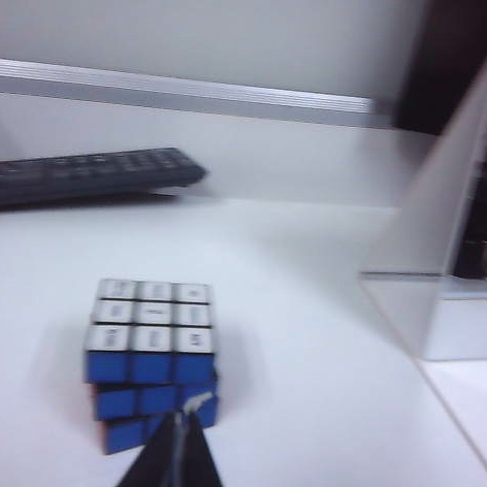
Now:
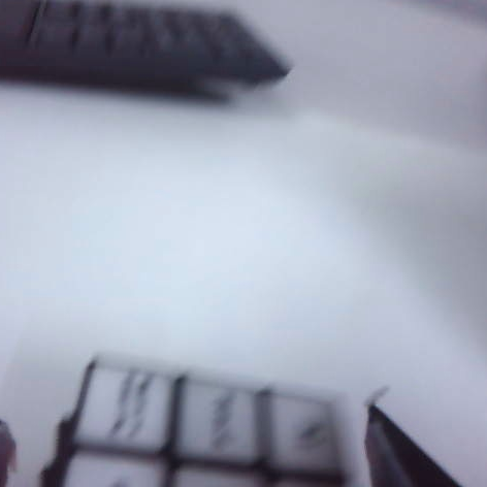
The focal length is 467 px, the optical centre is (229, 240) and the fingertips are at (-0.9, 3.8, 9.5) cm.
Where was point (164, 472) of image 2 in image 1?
[134, 303]
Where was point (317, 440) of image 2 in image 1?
[197, 294]
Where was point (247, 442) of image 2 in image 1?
[167, 295]
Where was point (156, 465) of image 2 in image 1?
[130, 302]
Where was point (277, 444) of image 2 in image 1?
[180, 295]
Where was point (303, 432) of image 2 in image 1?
[192, 292]
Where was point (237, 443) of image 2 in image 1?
[163, 296]
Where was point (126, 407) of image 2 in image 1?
[117, 289]
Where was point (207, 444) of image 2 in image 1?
[151, 296]
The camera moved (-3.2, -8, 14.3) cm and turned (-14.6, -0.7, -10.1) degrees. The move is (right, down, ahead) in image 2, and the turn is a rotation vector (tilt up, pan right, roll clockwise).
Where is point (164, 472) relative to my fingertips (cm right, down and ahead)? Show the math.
In image 1: (134, 303)
Lens distortion: small
Corrected for the turn = (134, 303) rotated by (14.6, 0.7, 10.1) degrees = (141, 167)
Shift in y = 167 − 472 = -305 px
Pixels from centre = 167 − 240 = -73 px
Depth = (focal length × move down − pixels from centre × move ahead) / shift = (467 × (-8) − (-73) × 14.3) / (-305) = (-3736 − (-1043.9)) / (-305) = -2692.1 / (-305) = 8.8 cm
Right of the camera = (x − centre x) × depth / focal length = (164 − 229) × 8.8 / 467 = -1.2 cm
Down from the camera = (y − centre y) × depth / focal length = (472 − 240) × 8.8 / 467 = 4.4 cm
From the fingertips = (right, down, depth) − fingertips = (-1.2, 4.4, 8.8) − (-0.9, 3.8, 9.5) = (-0.3, 0.6, -0.7) cm
Is that point where the fingertips would close? yes
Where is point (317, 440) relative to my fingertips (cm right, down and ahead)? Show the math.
In image 1: (197, 294)
Lens distortion: small
Corrected for the turn = (197, 294) rotated by (14.6, 0.7, 10.1) degrees = (204, 169)
Shift in y = 169 − 440 = -271 px
Pixels from centre = 169 − 240 = -71 px
Depth = (focal length × move down − pixels from centre × move ahead) / shift = (467 × (-8) − (-71) × 14.3) / (-271) = (-3736 − (-1015.3)) / (-271) = -2720.7 / (-271) = 10.0 cm
Right of the camera = (x − centre x) × depth / focal length = (317 − 229) × 10.0 / 467 = 1.9 cm
Down from the camera = (y − centre y) × depth / focal length = (440 − 240) × 10.0 / 467 = 4.3 cm
From the fingertips = (right, down, depth) − fingertips = (1.9, 4.3, 10.0) − (-0.9, 3.8, 9.5) = (2.8, 0.5, 0.5) cm
Is that point where the fingertips would close? maybe
